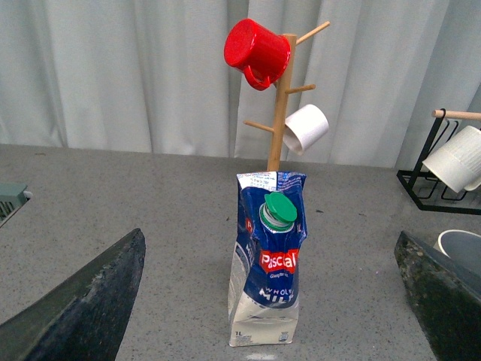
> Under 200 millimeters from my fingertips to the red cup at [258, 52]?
no
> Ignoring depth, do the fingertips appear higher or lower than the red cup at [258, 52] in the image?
lower
